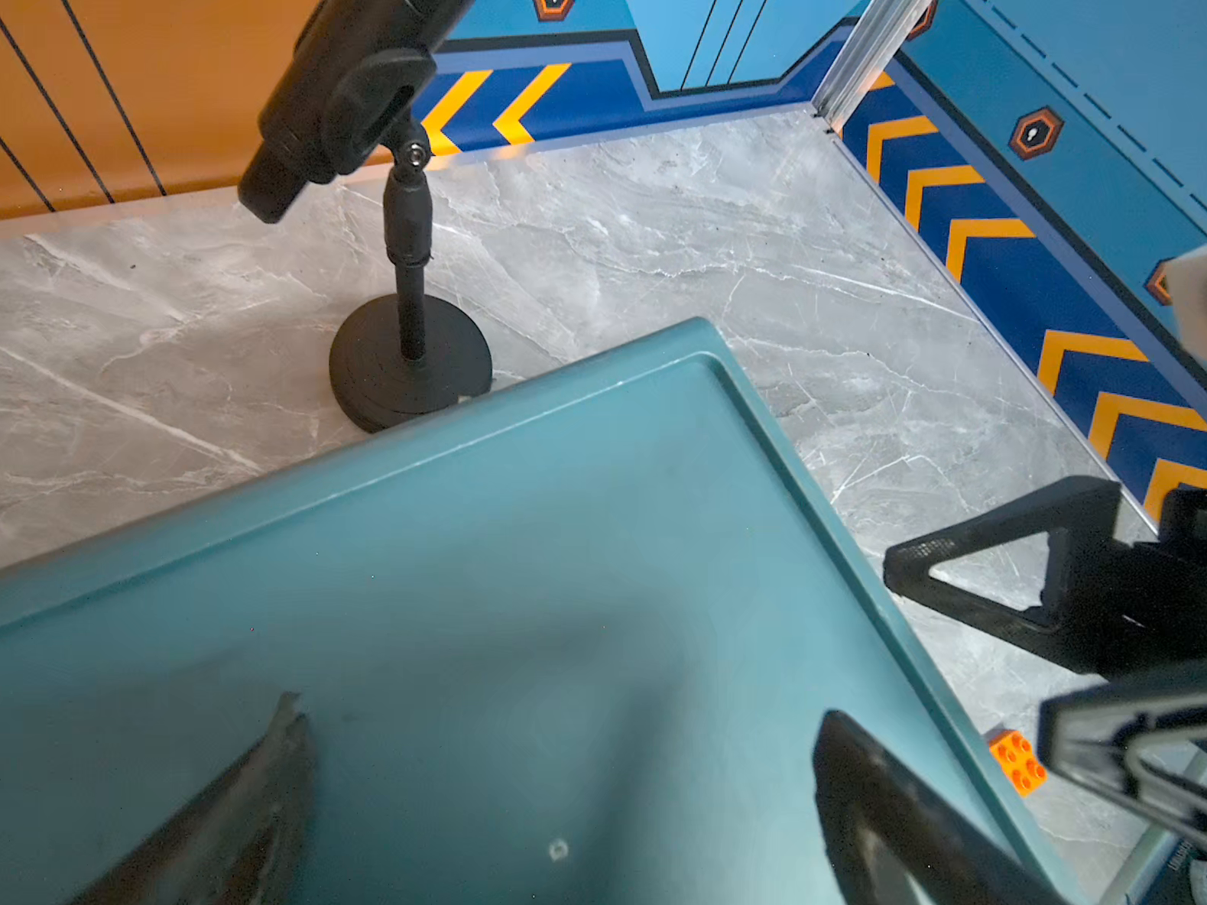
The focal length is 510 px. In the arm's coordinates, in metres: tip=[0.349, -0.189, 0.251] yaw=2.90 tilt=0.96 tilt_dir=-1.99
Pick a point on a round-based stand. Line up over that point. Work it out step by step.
Round-based stand: at (389, 390)
Going straight down, the gripper lands at: (555, 739)
Error right in the picture ≈ -0.075 m
Error up in the picture ≈ 0.198 m
Picture right, in the arm's axes = (cos(yaw), sin(yaw)) = (cos(2.90), sin(2.90)) = (-0.971, 0.239)
Picture up, in the arm's axes = (-sin(yaw), cos(yaw)) = (-0.239, -0.971)
Move = error right × picture right + error up × picture up = -0.075 × (-0.971, 0.239) + 0.198 × (-0.239, -0.971) = (0.026, -0.210) m
New position = tip + move = (0.349, -0.189) + (0.026, -0.210) = (0.375, -0.399) m
Distance to move = √(0.026² + (-0.210)²) = 0.212 m
Lined up before moving (within 0.02 m)? 0.212 ≥ 0.02, so no
